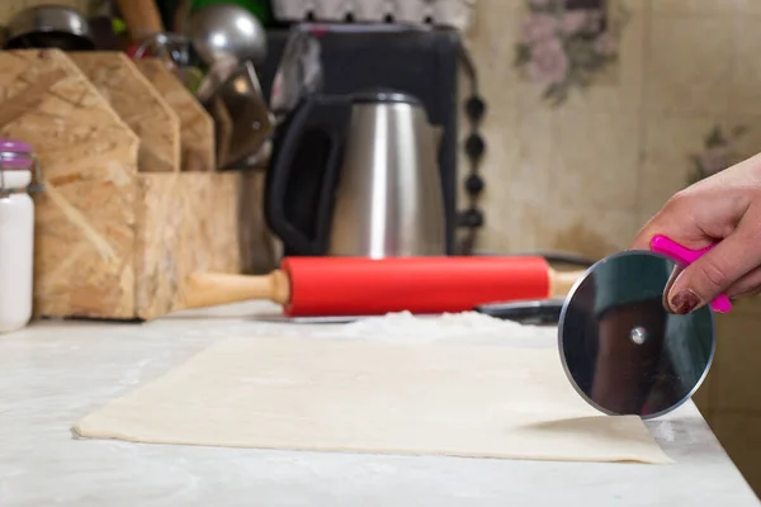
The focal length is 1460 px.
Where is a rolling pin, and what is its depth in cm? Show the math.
Location: (382, 287)
Edge pixels: (180, 294), (580, 275)
Apparent span = √((580 - 180)² + (294 - 275)²) = 400 px
Real span ≈ 36.1 cm
Depth = focal length · real span / apparent span = 1460 · 36.1 / 400 = 131.8 cm
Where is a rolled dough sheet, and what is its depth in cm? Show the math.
Location: (373, 403)
Edge pixels: (84, 418), (642, 423)
Apparent span = √((642 - 84)² + (423 - 418)²) = 558 px
Real span ≈ 37.9 cm
Depth = focal length · real span / apparent span = 1460 · 37.9 / 558 = 99.2 cm
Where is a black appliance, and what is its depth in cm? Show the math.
Location: (374, 71)
Edge pixels: (286, 211), (455, 31)
Apparent span = √((455 - 286)² + (211 - 31)²) = 247 px
Real span ≈ 28.5 cm
Depth = focal length · real span / apparent span = 1460 · 28.5 / 247 = 168.5 cm
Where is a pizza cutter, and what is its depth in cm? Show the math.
Location: (636, 333)
Edge pixels: (628, 413), (653, 237)
Apparent span = √((653 - 628)² + (413 - 237)²) = 178 px
Real span ≈ 11.8 cm
Depth = focal length · real span / apparent span = 1460 · 11.8 / 178 = 96.8 cm
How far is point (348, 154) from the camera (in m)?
1.535
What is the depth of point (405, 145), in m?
1.524
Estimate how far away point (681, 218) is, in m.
1.005
